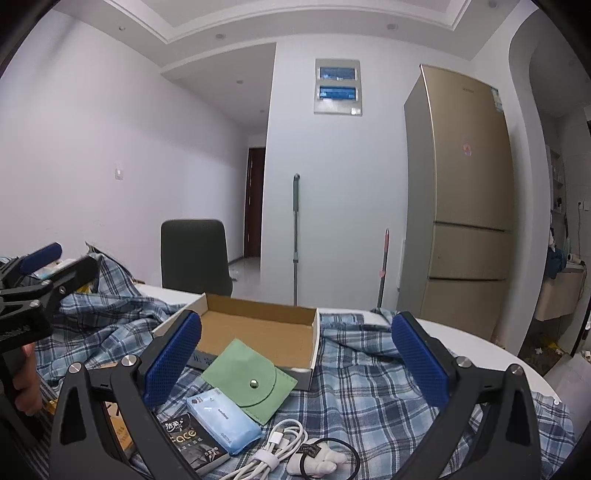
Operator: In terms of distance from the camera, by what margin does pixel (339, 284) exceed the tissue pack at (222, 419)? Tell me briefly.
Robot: 1.30 m.
